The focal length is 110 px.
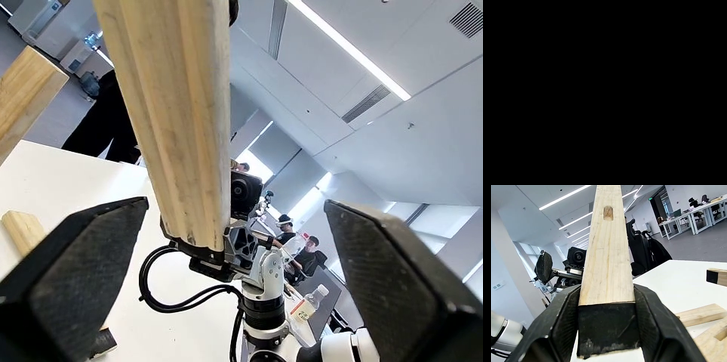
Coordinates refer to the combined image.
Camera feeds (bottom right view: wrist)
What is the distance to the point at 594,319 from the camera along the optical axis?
0.073 meters

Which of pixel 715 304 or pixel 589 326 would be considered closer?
pixel 589 326

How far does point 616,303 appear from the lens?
0.076 metres

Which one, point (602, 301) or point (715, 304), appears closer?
point (602, 301)

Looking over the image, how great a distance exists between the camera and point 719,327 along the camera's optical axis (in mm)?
229

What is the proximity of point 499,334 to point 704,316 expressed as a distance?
0.494 meters

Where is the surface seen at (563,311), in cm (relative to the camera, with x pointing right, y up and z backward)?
(-2.4, -1.7, -6.0)

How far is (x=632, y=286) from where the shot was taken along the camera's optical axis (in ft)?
0.269

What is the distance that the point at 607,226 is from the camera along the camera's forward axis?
0.107m

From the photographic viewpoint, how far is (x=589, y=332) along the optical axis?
0.233 feet

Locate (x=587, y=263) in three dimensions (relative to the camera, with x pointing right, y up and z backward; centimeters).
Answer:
(-1.7, 1.4, -9.2)

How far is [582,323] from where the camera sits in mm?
73

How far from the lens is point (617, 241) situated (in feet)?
0.336

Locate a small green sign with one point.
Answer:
(650, 198)

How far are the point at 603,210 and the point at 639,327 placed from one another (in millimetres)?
113

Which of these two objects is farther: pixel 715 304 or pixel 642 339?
pixel 715 304

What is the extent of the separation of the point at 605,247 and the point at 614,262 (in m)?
0.018

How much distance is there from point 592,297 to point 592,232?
0.062m
